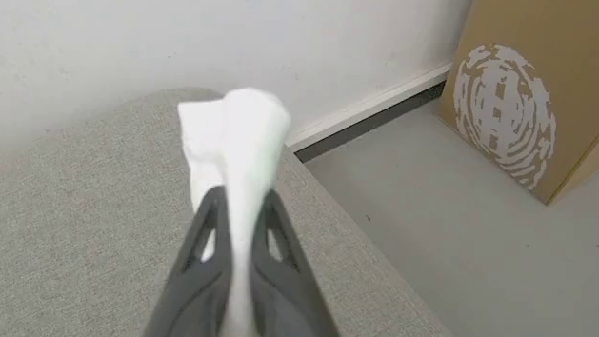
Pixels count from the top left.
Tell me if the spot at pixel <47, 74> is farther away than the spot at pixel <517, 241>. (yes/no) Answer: no
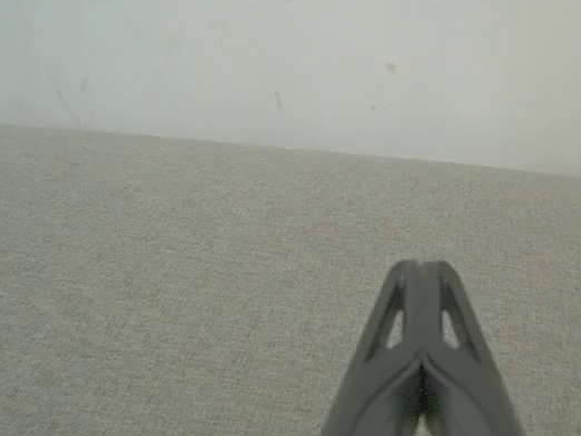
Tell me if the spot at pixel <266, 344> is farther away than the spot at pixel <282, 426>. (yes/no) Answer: yes
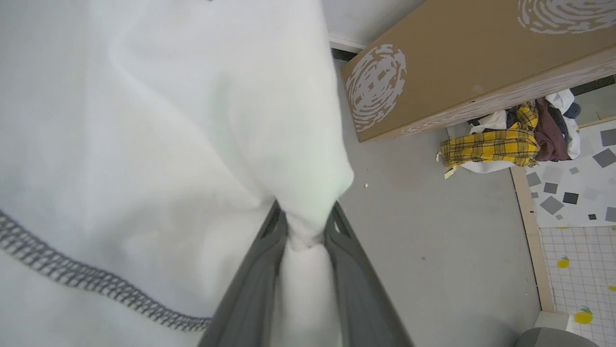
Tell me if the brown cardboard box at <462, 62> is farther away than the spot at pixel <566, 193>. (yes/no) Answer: no
